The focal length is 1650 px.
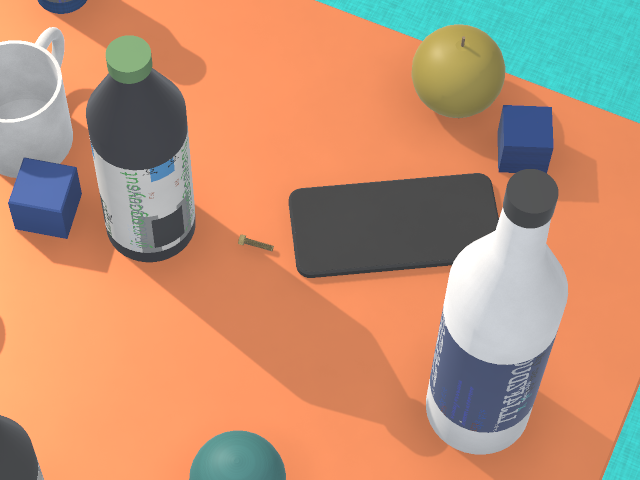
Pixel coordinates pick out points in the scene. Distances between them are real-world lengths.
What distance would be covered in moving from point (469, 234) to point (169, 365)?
25.1 cm

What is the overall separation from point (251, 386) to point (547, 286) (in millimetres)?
286

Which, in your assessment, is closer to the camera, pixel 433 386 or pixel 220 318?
pixel 433 386

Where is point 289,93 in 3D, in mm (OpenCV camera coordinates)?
(-25, -119, 1339)

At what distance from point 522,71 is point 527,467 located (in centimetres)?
108.1

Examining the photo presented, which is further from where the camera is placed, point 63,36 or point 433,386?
point 63,36

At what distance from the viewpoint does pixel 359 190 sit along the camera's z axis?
1285 millimetres

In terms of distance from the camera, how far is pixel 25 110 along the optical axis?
51.98 inches

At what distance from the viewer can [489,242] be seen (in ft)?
3.295

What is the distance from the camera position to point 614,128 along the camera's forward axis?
1.329 metres

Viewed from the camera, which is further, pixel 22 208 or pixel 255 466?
pixel 22 208

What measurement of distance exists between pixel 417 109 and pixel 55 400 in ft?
1.232

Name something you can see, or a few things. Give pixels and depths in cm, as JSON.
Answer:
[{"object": "phone", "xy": [389, 223], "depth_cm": 127.1}, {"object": "block", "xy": [45, 198], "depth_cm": 123.6}]

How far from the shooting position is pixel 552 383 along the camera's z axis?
1.215 metres

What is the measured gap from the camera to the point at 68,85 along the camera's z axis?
4.390 feet

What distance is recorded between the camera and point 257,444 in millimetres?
1122

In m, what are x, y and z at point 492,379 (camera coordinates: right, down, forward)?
(0.113, 0.091, 1.076)

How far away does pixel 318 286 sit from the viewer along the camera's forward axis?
1251 millimetres
